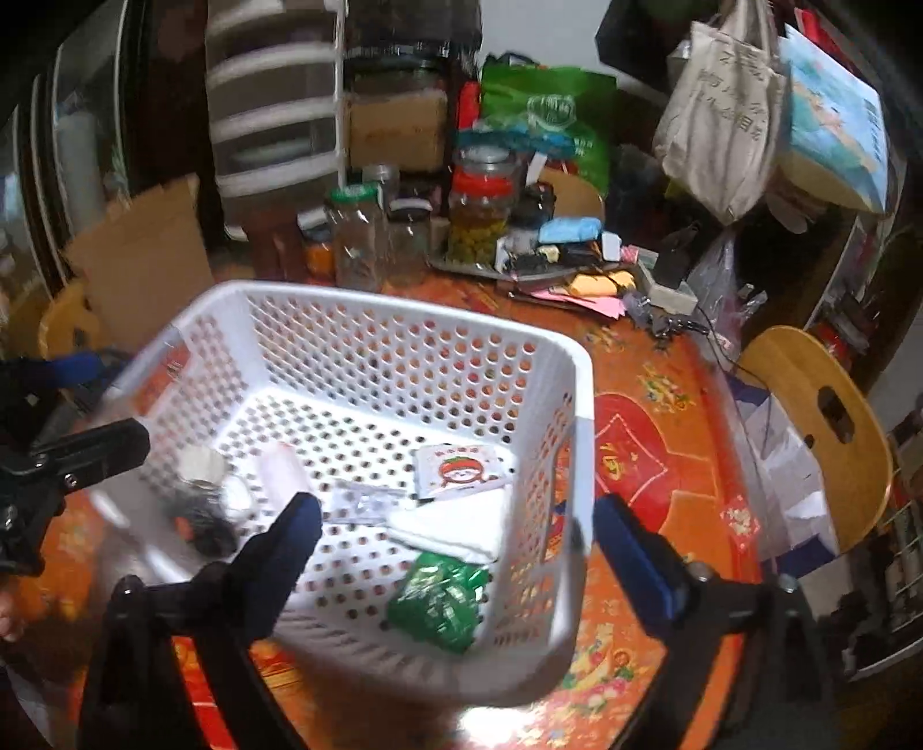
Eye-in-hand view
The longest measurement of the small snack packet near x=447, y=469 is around 6 cm.
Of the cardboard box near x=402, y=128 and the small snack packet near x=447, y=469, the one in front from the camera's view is the small snack packet.
